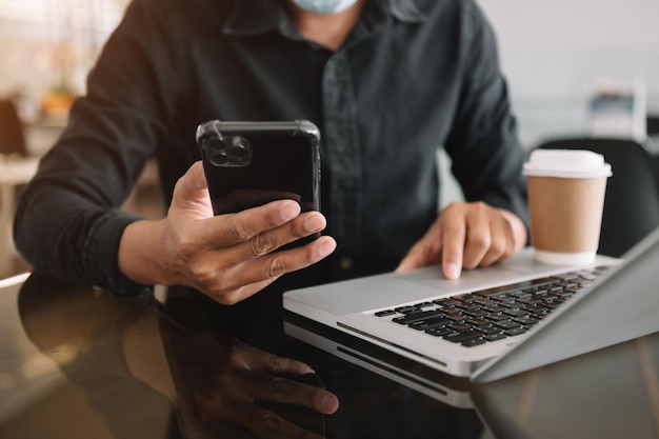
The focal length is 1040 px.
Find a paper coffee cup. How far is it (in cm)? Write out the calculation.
Pixel: (565, 204)
Opposite edges: (564, 264), (567, 150)
Apparent size = sqrt((567 - 564)^2 + (264 - 150)^2) = 114 px
Real size ≈ 12.2 cm
Depth = focal length * real size / apparent size = 1040 * 12.2 / 114 = 111.3 cm
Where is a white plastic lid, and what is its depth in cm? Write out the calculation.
Pixel: (566, 164)
Opposite edges: (524, 163), (610, 165)
Apparent size = sqrt((610 - 524)^2 + (165 - 163)^2) = 86 px
Real size ≈ 9.0 cm
Depth = focal length * real size / apparent size = 1040 * 9.0 / 86 = 108.8 cm
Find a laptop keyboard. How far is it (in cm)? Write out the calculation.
Pixel: (493, 308)
Opposite edges: (375, 315), (606, 268)
Apparent size = sqrt((606 - 375)^2 + (315 - 268)^2) = 236 px
Real size ≈ 20.2 cm
Depth = focal length * real size / apparent size = 1040 * 20.2 / 236 = 89.0 cm
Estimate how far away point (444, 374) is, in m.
0.802
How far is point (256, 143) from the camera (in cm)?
84.7
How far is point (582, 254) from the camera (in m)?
1.103
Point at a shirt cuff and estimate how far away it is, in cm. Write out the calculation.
Pixel: (110, 256)
Opposite edges: (102, 216), (118, 295)
Apparent size = sqrt((118 - 102)^2 + (295 - 216)^2) = 81 px
Real size ≈ 8.3 cm
Depth = focal length * real size / apparent size = 1040 * 8.3 / 81 = 106.6 cm
